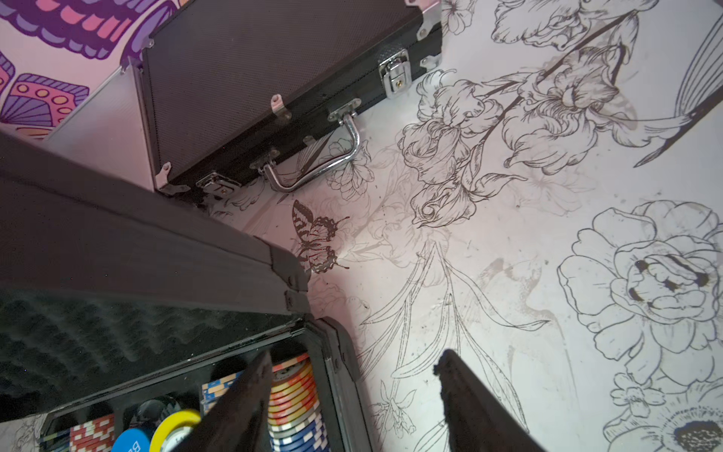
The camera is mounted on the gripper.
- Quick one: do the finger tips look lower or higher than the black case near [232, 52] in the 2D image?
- Lower.
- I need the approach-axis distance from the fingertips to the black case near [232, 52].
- About 23.6 centimeters.
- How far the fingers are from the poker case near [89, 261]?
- About 9.0 centimeters.
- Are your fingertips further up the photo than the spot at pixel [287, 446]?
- Yes.
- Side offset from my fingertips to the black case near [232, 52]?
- 12.6 centimeters left.
